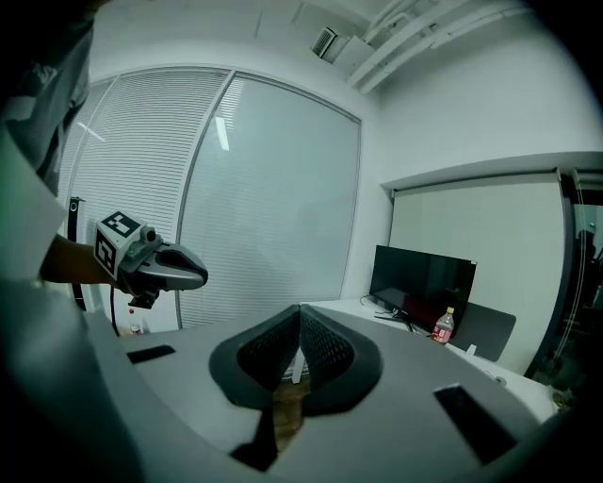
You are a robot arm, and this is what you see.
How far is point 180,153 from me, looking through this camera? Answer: Depth: 23.8 inches.
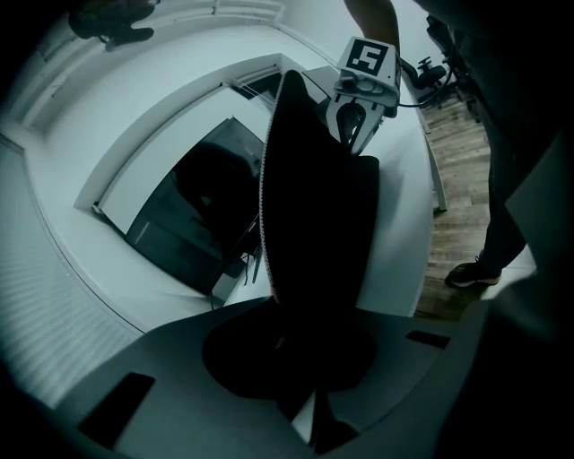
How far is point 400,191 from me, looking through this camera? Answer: Depth: 7.2 inches.
